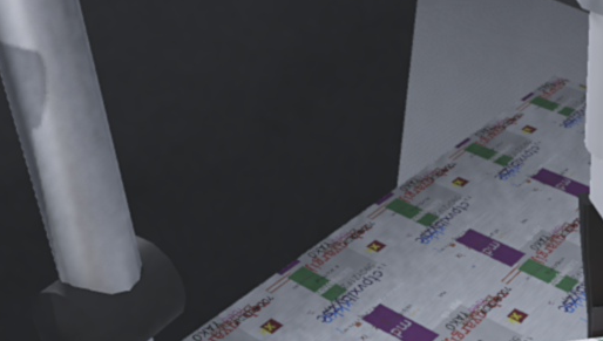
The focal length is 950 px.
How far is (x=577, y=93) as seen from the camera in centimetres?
160.0

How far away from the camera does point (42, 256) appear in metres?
1.264

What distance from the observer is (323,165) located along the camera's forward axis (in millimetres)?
1744

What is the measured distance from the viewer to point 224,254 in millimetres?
1599

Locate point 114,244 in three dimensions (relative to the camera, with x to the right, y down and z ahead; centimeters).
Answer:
(-15.3, 6.0, 77.8)

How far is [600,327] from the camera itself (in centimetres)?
57.3

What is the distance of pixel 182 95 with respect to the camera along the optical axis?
53.84 inches

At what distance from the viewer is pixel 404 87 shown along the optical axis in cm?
187.6

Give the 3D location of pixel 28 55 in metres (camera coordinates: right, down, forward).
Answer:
(-0.197, -0.083, 0.695)

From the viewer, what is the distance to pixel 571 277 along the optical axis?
117.5 cm

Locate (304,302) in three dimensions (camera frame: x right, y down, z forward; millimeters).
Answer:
(3, 156, 1117)

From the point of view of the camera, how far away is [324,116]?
1.686 metres
